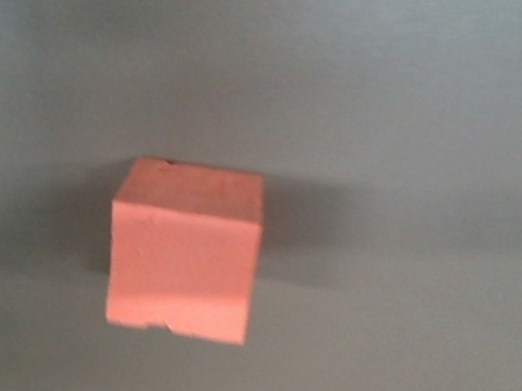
The orange block near (183, 253) is approximately 0.06 m in width.
